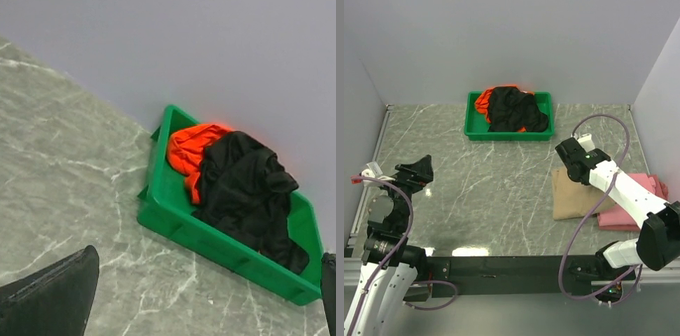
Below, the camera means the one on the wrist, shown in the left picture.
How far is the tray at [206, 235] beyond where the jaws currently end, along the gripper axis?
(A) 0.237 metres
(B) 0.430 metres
A
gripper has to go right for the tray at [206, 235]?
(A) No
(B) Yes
A
